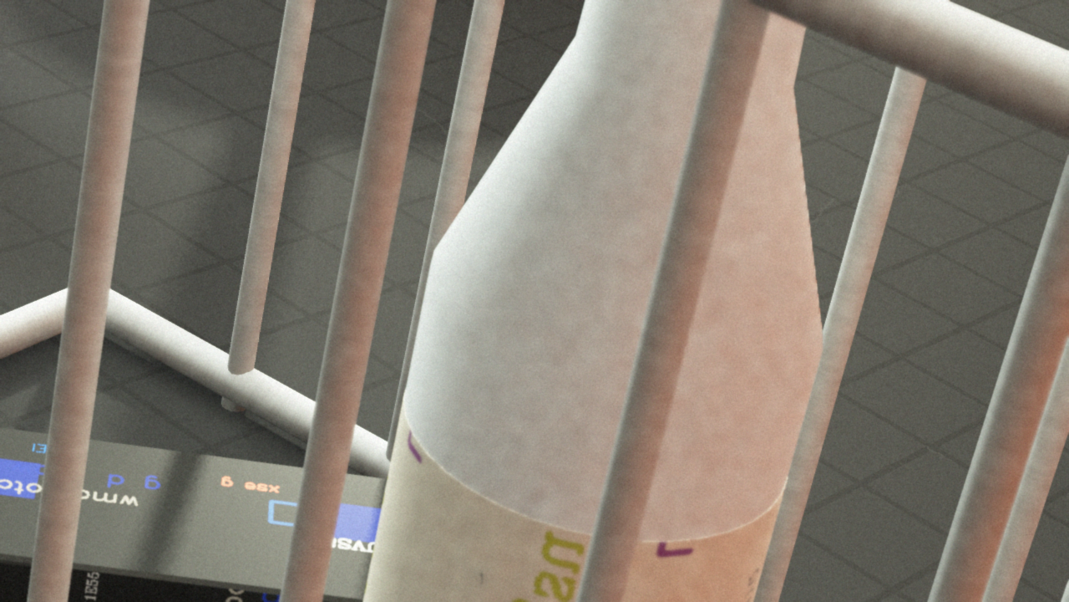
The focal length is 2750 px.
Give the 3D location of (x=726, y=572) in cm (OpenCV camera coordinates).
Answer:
(2.9, 4.0, 40.8)

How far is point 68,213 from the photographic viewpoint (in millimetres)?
695

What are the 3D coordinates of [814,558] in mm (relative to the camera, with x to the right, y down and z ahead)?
(63, 58, 621)

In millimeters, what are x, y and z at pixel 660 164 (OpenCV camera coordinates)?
(17, -19, 380)

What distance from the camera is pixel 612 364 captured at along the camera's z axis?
1.260 feet

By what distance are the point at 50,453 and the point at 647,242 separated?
0.321 ft

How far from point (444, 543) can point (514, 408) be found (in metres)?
0.028

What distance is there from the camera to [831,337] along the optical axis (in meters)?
0.528

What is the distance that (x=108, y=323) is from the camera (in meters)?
0.639

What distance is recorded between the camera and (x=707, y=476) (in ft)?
1.294

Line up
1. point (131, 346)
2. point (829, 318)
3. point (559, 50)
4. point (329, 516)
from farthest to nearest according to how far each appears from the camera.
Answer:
point (559, 50), point (131, 346), point (829, 318), point (329, 516)

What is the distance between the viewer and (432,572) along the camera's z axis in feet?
1.345

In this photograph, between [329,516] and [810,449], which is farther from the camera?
[810,449]

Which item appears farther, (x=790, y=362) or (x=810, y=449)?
(x=810, y=449)

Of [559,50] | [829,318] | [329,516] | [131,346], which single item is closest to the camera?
[329,516]

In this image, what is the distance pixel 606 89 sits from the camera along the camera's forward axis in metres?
0.382

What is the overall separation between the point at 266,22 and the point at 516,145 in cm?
44.1

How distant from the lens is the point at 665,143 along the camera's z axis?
0.380 metres

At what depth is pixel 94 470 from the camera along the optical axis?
526 mm

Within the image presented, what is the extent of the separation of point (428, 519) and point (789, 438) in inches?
2.16

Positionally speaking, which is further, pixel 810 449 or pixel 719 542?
pixel 810 449

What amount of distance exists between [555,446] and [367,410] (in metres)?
0.253

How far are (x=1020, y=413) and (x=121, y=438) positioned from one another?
330mm
